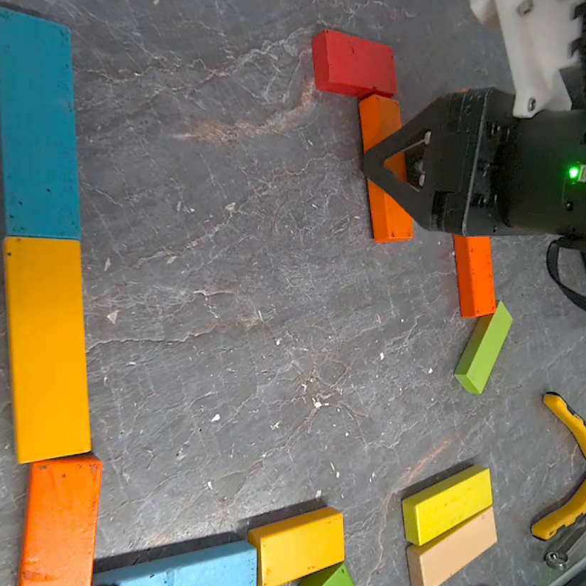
[INFO] width of the red block located at (352, 65) (meters): 0.04
[INFO] farther of the orange block located at (64, 482) and the red block located at (352, 65): red block
